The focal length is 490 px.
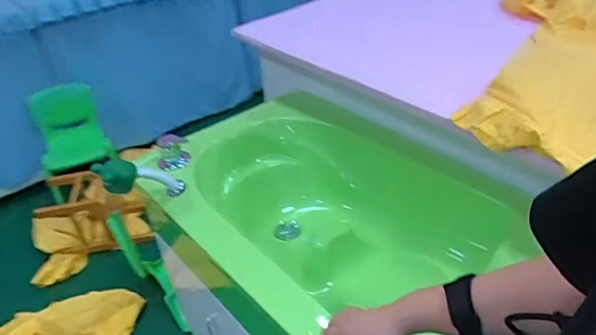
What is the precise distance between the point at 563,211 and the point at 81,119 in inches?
101.62

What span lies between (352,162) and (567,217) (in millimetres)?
942

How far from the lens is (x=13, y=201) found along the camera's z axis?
8.290 feet

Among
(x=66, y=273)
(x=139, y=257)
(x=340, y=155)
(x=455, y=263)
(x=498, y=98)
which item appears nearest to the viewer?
(x=498, y=98)

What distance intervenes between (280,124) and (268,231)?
0.986 ft

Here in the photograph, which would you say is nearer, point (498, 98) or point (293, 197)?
point (498, 98)

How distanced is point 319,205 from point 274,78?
1.640 feet

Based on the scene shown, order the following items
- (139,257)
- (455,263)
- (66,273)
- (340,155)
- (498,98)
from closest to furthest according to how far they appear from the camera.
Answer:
(498,98) → (455,263) → (340,155) → (139,257) → (66,273)

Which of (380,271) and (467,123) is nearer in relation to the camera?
(467,123)

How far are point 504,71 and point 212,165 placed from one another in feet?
2.60

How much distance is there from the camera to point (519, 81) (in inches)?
49.66

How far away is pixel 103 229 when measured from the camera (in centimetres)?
219.1

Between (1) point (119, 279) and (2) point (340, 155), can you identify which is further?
(1) point (119, 279)

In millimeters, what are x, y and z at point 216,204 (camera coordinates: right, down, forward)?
(-222, 100, 1327)

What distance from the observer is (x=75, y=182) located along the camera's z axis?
2.26 m

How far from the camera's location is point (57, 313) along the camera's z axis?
188.4 centimetres

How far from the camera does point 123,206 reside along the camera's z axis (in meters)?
2.23

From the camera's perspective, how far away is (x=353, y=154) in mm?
1267

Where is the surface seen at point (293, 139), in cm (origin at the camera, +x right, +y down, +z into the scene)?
(-1.3, -7.7, 132.7)

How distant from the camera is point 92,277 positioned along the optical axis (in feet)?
7.01

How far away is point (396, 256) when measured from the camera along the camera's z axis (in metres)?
1.14

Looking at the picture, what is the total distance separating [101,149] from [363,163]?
1.55 m

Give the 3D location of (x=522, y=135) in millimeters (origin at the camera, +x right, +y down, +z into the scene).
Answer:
(402, -57, 876)
